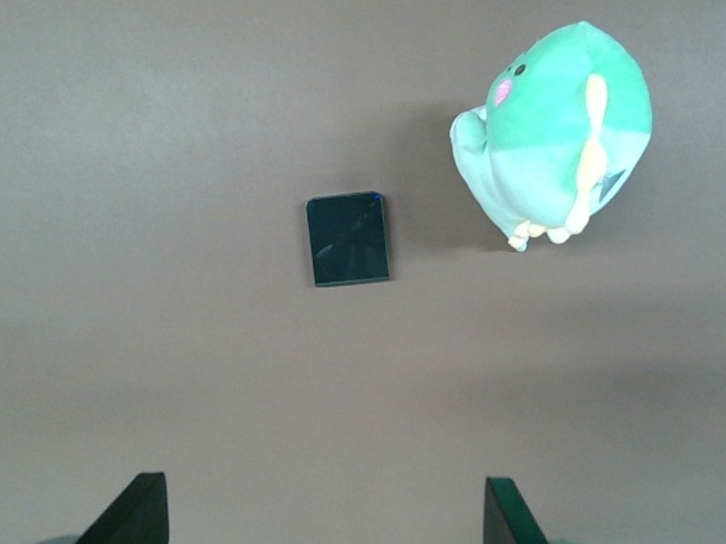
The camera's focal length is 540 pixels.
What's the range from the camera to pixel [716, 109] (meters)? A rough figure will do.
approx. 0.49m
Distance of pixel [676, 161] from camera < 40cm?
no
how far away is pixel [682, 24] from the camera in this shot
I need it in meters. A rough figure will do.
approx. 0.48m
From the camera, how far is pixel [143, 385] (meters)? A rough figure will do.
approx. 0.55m
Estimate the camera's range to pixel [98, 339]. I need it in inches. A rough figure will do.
approx. 21in
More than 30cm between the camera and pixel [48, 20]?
yes
